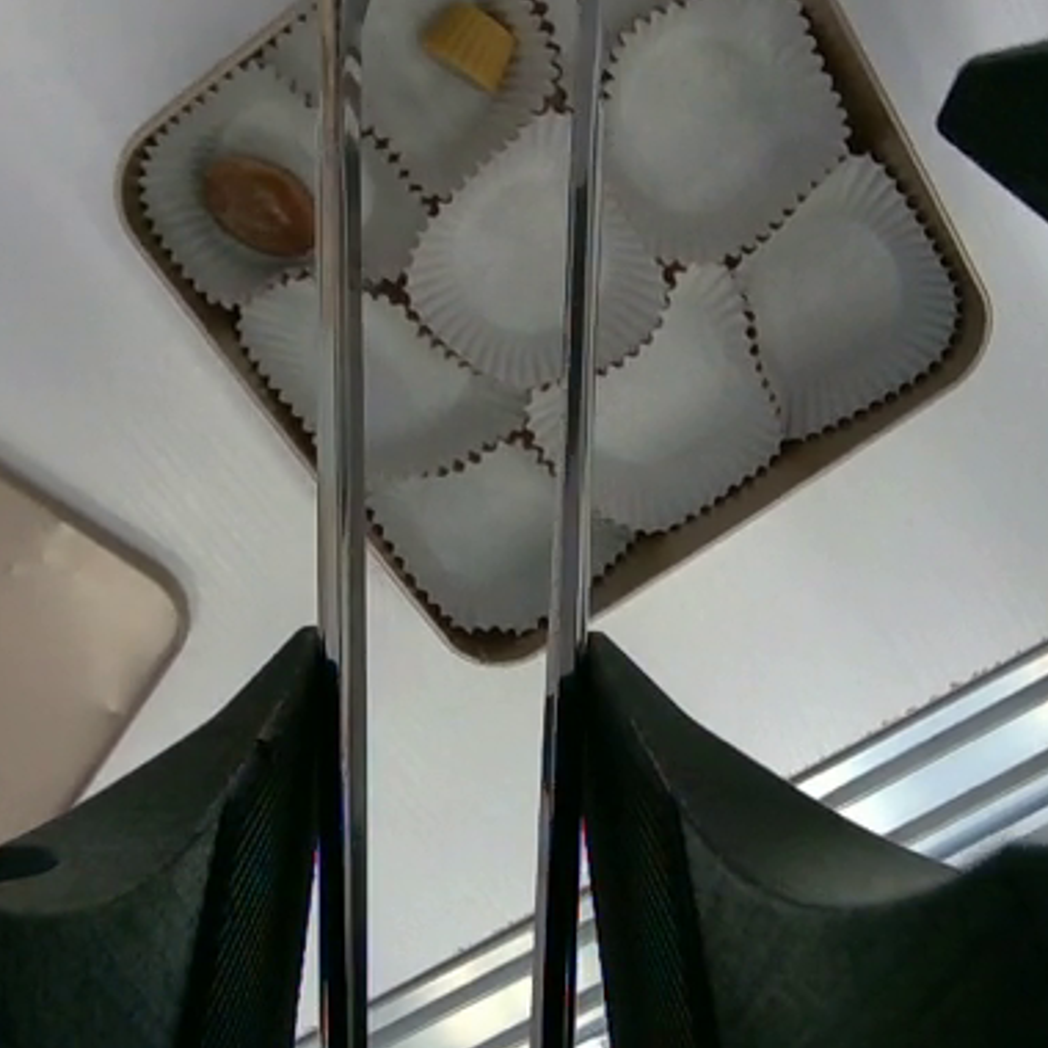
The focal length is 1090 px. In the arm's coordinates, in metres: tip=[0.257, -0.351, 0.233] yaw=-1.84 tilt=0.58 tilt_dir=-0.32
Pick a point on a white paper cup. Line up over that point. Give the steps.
White paper cup: pixel (848, 288)
Where the gripper would land: (434, 404)
Error right in the picture ≈ 0.130 m
Error up in the picture ≈ 0.035 m
Picture right, in the arm's axes = (cos(yaw), sin(yaw)) = (cos(-1.84), sin(-1.84)) = (-0.266, -0.964)
Picture up, in the arm's axes = (-sin(yaw), cos(yaw)) = (0.964, -0.266)
Move = error right × picture right + error up × picture up = 0.130 × (-0.266, -0.964) + 0.035 × (0.964, -0.266) = (-0.001, -0.135) m
Target = tip + move = (0.257, -0.351) + (-0.001, -0.135) = (0.256, -0.486) m
Distance to move = √((-0.001)² + (-0.135)²) = 0.135 m
Lined up to begin with (within 0.02 m)? 0.135 ≥ 0.02, so no
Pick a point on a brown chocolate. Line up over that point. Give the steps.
Brown chocolate: pixel (255, 197)
Where the gripper would land: (434, 404)
Error right in the picture ≈ -0.052 m
Error up in the picture ≈ 0.061 m
Picture right, in the arm's axes = (cos(yaw), sin(yaw)) = (cos(-1.84), sin(-1.84)) = (-0.266, -0.964)
Picture up, in the arm's axes = (-sin(yaw), cos(yaw)) = (0.964, -0.266)
Move = error right × picture right + error up × picture up = -0.052 × (-0.266, -0.964) + 0.061 × (0.964, -0.266) = (0.073, 0.034) m
Target = tip + move = (0.257, -0.351) + (0.073, 0.034) = (0.330, -0.317) m
Distance to move = √(0.073² + 0.034²) = 0.081 m
Lined up to begin with (within 0.02 m)? 0.081 ≥ 0.02, so no
